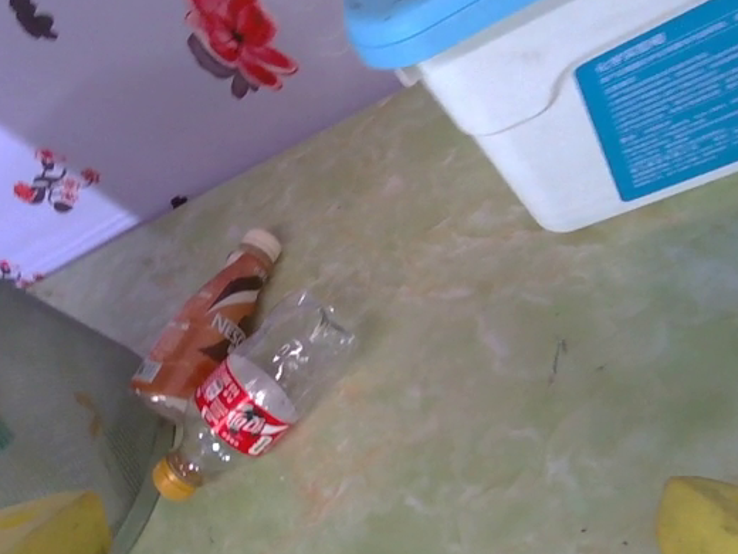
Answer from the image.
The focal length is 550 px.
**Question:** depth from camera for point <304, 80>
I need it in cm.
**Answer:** 52.7

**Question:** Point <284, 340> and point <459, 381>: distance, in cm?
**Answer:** 10.9

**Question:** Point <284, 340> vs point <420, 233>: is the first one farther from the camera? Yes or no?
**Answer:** No

